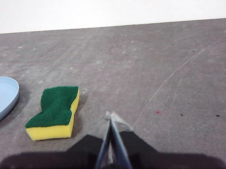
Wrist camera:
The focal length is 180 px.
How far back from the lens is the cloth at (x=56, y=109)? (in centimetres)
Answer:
28.9 centimetres or so.
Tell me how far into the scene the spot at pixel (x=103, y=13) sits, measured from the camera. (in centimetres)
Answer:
Looks like 75.9 centimetres.
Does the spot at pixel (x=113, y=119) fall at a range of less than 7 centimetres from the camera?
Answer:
No.
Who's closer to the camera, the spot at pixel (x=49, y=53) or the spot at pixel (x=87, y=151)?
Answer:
The spot at pixel (x=87, y=151) is closer.
